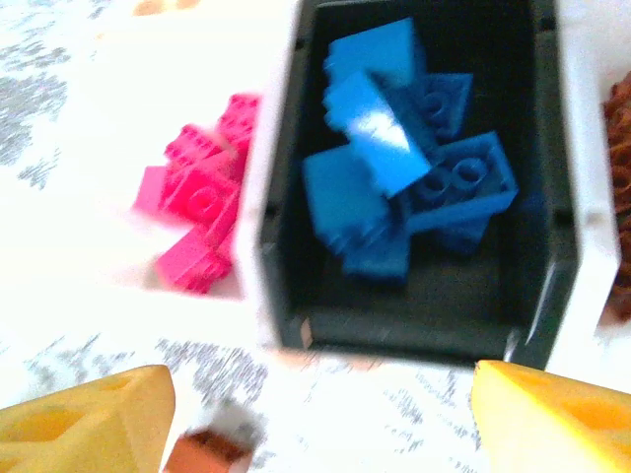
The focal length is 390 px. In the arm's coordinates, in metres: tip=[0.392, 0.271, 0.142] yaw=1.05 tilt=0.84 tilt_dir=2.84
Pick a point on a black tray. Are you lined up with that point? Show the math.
Black tray: at (394, 340)
Spot straight below the gripper: (377, 384)
Error right in the picture ~ 0.013 m
Error up in the picture ~ 0.018 m
Picture right, in the arm's axes = (cos(yaw), sin(yaw)) = (cos(1.05), sin(1.05)) = (0.498, 0.867)
Picture up, in the arm's axes = (-sin(yaw), cos(yaw)) = (-0.867, 0.498)
Move = error right * picture right + error up * picture up = 0.013 * (0.498, 0.867) + 0.018 * (-0.867, 0.498) = (-0.009, 0.020) m
Target = tip + move = (0.392, 0.271) + (-0.009, 0.020) = (0.383, 0.291) m
Length of the move = sqrt((-0.009)**2 + 0.020**2) = 0.022 m
Lined up (within 0.02 m)? 0.022 >= 0.02, so no
